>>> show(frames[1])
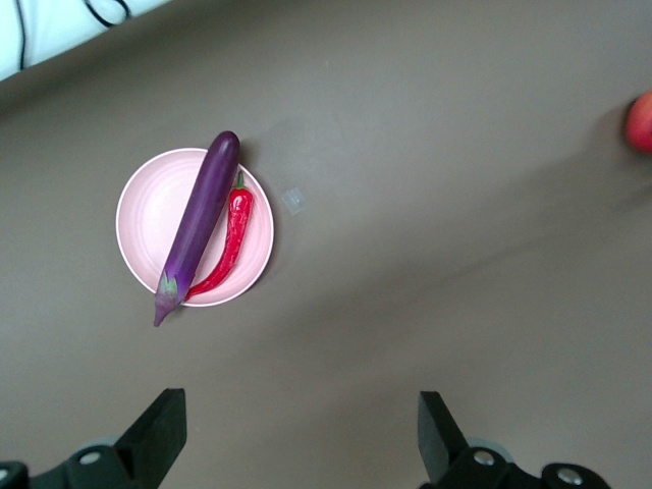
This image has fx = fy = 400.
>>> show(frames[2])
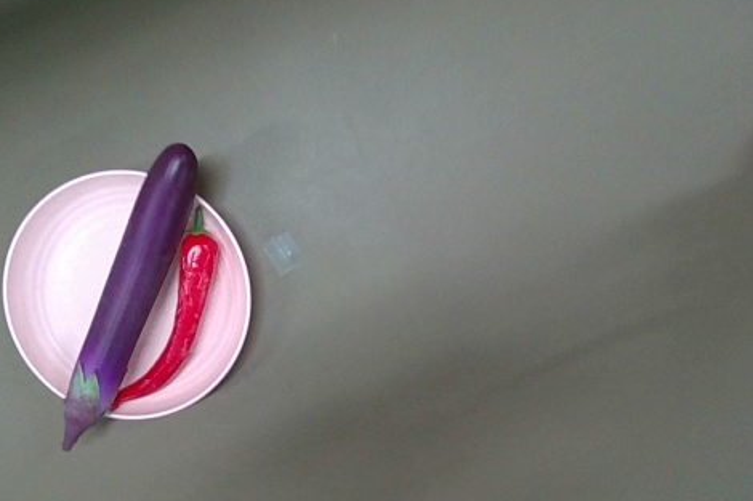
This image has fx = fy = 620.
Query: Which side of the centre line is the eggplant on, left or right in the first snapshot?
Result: left
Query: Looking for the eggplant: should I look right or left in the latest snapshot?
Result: left
